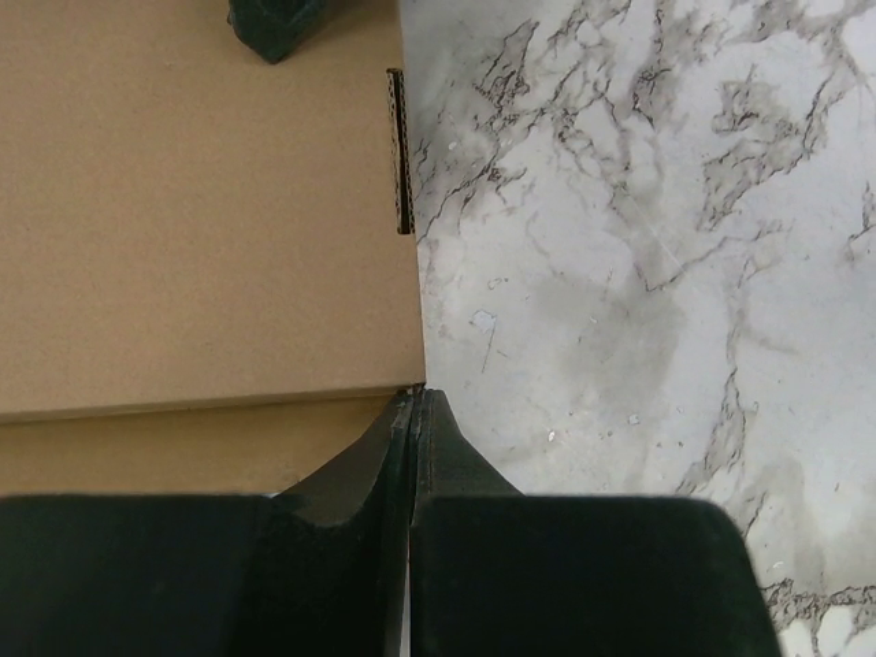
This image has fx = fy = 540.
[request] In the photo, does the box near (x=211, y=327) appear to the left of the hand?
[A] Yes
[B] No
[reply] A
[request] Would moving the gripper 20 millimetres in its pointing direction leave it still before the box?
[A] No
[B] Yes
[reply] A
